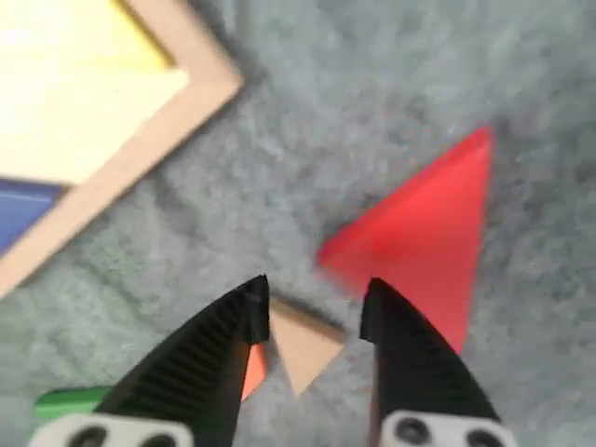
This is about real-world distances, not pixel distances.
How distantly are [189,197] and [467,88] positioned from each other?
91 millimetres

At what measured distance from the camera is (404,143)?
127 mm

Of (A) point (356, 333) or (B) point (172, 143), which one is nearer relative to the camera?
(B) point (172, 143)

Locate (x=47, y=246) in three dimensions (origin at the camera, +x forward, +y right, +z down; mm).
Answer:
(139, -85, 7)

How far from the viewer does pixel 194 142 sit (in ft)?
0.42

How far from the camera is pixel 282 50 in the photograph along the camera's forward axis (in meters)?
0.12

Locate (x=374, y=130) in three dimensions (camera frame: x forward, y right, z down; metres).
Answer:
(0.125, 0.020, -0.028)

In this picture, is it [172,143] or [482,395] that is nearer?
[482,395]

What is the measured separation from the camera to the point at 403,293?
5.83 inches

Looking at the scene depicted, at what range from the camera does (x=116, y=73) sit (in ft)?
0.38

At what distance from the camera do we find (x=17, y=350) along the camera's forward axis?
0.552 feet

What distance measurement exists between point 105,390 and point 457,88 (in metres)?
0.17

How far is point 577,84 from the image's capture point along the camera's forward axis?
4.66 inches

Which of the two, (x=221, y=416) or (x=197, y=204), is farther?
(x=197, y=204)

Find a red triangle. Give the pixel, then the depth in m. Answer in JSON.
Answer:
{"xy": [425, 238], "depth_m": 0.136}

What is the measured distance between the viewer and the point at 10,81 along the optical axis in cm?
11.7

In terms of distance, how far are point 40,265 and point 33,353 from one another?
0.144 feet

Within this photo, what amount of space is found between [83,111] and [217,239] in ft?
0.18

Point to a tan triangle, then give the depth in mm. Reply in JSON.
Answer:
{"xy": [302, 350], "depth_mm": 157}
